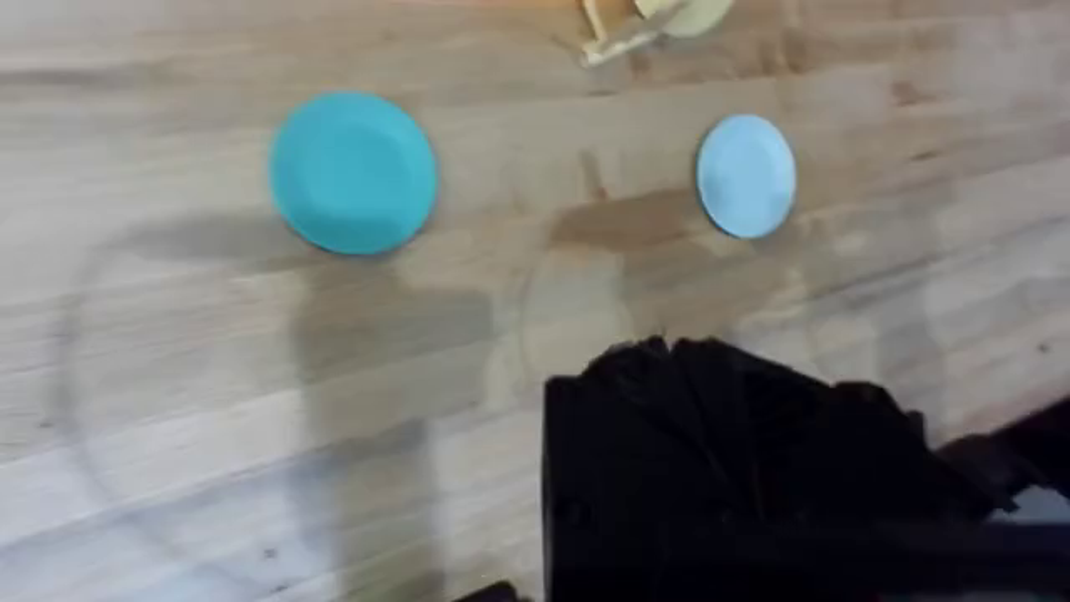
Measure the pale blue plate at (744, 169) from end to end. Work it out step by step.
Actual size ≈ 11.3 cm
Edges: (746, 116), (746, 238)
Size in pixels = 238 − 116 = 122 px
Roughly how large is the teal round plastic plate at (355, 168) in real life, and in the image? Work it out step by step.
Actual size ≈ 11.2 cm
Edges: (271, 173), (435, 173)
Size in pixels = 435 − 271 = 164 px
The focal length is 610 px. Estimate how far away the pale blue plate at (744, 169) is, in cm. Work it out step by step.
Depth = focal length × actual size / size in pixels = 610 × 11.3 / 122 = 56.5 cm
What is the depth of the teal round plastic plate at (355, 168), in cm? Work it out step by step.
Depth = focal length × actual size / size in pixels = 610 × 11.2 / 164 = 41.7 cm
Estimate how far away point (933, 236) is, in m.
0.682
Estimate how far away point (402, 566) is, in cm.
46.0
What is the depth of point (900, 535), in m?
0.107
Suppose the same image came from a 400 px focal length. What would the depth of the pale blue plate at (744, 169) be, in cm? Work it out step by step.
Depth = focal length × actual size / size in pixels = 400 × 11.3 / 122 = 37.0 cm
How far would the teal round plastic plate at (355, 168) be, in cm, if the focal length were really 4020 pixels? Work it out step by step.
Depth = focal length × actual size / size in pixels = 4020 × 11.2 / 164 = 274.5 cm
